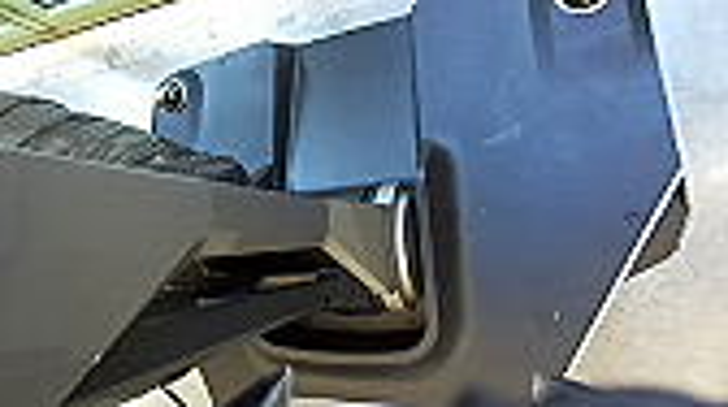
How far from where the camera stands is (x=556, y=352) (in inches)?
13.45

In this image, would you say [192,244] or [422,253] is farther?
[422,253]

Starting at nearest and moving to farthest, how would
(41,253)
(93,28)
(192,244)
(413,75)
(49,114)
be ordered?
(41,253), (192,244), (49,114), (413,75), (93,28)

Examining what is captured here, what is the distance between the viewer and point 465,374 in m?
0.36

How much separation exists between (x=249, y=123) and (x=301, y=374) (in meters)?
0.33

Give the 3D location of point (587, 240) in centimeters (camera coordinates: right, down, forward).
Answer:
(20.0, 3.3, 34.9)

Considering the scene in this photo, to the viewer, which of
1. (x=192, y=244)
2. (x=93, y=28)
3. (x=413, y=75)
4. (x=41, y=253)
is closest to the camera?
(x=41, y=253)

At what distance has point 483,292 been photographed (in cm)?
36.7

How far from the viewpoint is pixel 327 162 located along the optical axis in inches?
19.62

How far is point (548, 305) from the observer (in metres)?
0.35

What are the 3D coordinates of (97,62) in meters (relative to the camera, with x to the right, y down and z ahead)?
(-0.768, -0.409, 1.129)

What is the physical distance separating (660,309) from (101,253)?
0.69 m

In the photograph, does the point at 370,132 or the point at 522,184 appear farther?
the point at 370,132

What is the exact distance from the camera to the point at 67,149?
329mm

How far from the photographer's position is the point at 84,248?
4.90 inches

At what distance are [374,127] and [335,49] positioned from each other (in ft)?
0.48

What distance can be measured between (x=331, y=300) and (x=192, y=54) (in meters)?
0.93

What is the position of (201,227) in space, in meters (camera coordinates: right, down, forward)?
(-0.068, 0.010, 0.166)

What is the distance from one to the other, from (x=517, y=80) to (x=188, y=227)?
353 mm

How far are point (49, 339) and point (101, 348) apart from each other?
1.7cm

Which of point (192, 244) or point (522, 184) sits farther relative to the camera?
point (522, 184)

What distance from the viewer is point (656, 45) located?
355 mm

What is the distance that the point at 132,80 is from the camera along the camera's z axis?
1.06 metres
